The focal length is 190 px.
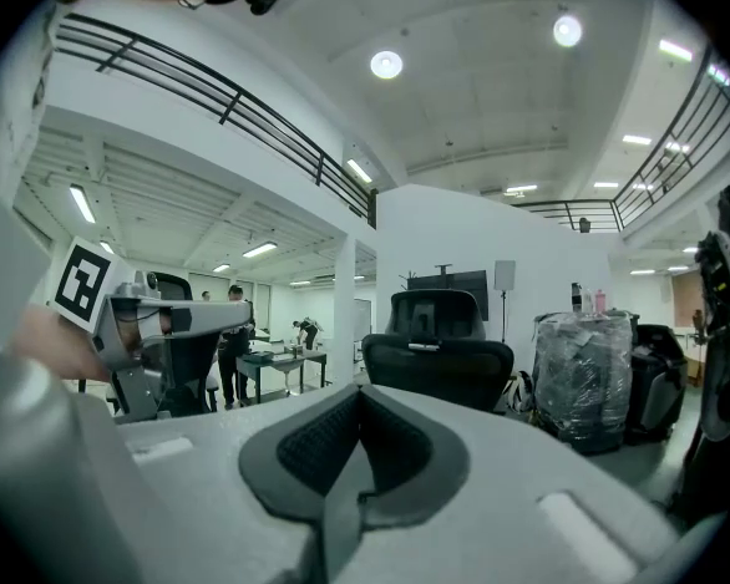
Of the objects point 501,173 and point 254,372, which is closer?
point 254,372

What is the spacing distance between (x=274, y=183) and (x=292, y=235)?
1.58 metres

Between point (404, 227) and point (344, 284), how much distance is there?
5.060 feet

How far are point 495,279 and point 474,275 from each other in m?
0.29

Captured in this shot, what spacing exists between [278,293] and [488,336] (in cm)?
644.5

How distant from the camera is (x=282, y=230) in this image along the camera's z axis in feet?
9.91

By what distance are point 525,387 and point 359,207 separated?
389.2 centimetres

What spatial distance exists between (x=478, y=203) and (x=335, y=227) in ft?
7.65

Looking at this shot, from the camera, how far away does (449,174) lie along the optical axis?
18.366 ft

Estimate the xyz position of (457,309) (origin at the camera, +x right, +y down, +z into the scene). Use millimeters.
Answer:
(285, 54, 543)

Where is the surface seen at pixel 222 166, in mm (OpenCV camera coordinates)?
(-1276, -1123, 1231)

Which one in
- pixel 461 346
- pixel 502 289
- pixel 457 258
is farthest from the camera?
pixel 457 258

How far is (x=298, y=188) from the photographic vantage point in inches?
77.60

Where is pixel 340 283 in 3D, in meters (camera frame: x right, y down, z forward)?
(-0.358, -0.128, 2.738)

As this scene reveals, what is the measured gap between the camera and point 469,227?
8.722ft

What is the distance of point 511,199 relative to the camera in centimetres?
544.8

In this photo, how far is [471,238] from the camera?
8.595ft

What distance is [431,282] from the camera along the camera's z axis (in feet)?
8.60

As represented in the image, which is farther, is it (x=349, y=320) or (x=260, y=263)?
(x=260, y=263)

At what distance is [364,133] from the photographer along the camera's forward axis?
11.308ft

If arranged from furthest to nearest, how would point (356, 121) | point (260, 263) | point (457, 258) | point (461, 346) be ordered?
point (260, 263) > point (356, 121) > point (457, 258) > point (461, 346)

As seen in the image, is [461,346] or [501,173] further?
[501,173]

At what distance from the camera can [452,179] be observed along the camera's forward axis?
19.107 feet
